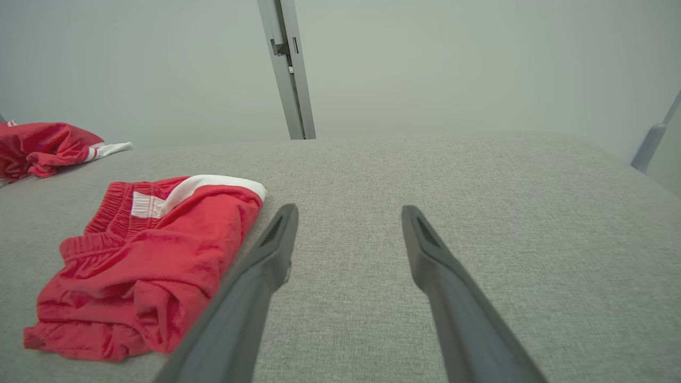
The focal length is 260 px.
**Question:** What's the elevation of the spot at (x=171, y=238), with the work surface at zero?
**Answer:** 1.7 inches

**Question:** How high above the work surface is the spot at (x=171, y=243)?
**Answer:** 1.6 inches

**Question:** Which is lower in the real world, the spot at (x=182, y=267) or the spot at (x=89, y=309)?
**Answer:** the spot at (x=89, y=309)

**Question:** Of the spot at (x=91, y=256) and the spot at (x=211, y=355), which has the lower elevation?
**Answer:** the spot at (x=91, y=256)

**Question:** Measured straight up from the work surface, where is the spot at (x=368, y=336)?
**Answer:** 0.0 inches

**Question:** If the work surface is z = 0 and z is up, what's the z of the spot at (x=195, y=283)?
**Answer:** 1.4 inches

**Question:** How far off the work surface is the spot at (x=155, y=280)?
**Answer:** 1.7 inches

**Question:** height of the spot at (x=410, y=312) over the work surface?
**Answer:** 0.0 inches

